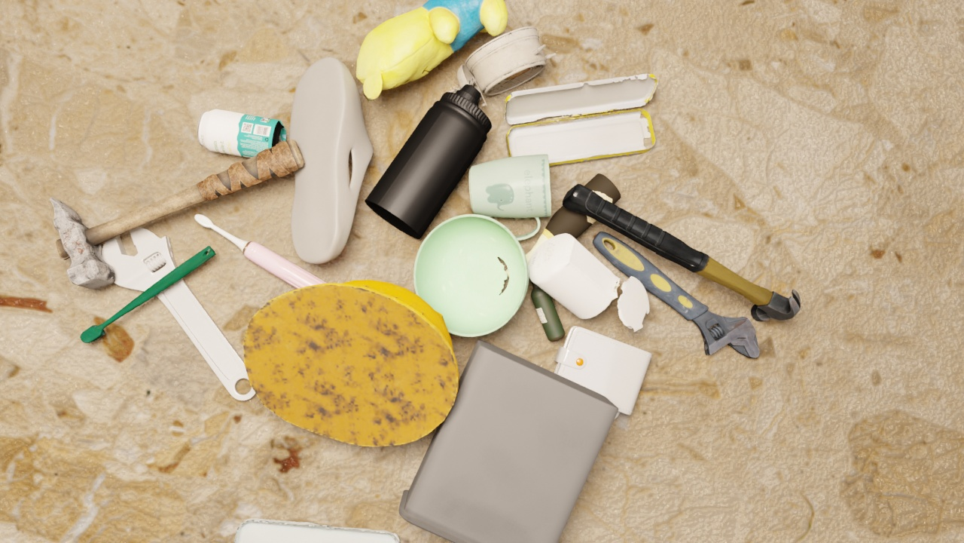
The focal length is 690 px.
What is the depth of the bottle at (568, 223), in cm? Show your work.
Edge pixels: (528, 261), (612, 182)
Real size across the line of sight: about 15.4 cm
Size in pixels = sqrt((612 - 528)^2 + (261 - 182)^2) = 115 px
Depth = focal length * real size / size in pixels = 690 * 15.4 / 115 = 92.4 cm
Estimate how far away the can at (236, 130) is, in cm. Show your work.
Edge pixels: (198, 124), (286, 139)
Real size across the line of sight: about 11.6 cm
Size in pixels = sqrt((286 - 198)^2 + (139 - 124)^2) = 89 px
Depth = focal length * real size / size in pixels = 690 * 11.6 / 89 = 89.9 cm
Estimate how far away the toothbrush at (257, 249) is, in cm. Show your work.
Edge pixels: (195, 215), (312, 285)
Real size across the line of sight: about 17.8 cm
Size in pixels = sqrt((312 - 195)^2 + (285 - 215)^2) = 136 px
Depth = focal length * real size / size in pixels = 690 * 17.8 / 136 = 90.3 cm
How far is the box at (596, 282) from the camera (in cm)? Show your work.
Edge pixels: (532, 250), (642, 323)
Real size across the line of sight: about 17.1 cm
Size in pixels = sqrt((642 - 532)^2 + (323 - 250)^2) = 132 px
Depth = focal length * real size / size in pixels = 690 * 17.1 / 132 = 89.4 cm
